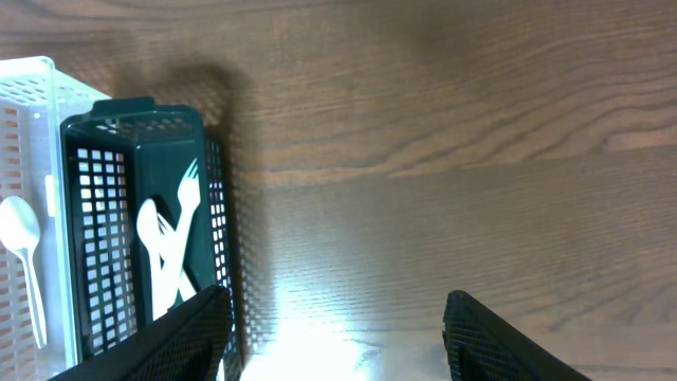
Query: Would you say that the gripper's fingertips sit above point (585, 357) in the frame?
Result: Yes.
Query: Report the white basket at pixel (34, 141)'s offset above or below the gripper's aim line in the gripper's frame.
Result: Down: 3.6 centimetres.
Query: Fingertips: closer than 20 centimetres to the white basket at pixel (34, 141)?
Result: No.
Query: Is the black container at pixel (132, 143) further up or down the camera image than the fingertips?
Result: Up.
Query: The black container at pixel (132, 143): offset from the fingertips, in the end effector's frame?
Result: Left: 21.5 centimetres, down: 3.4 centimetres, forward: 27.3 centimetres.
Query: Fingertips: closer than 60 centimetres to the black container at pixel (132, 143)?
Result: Yes.
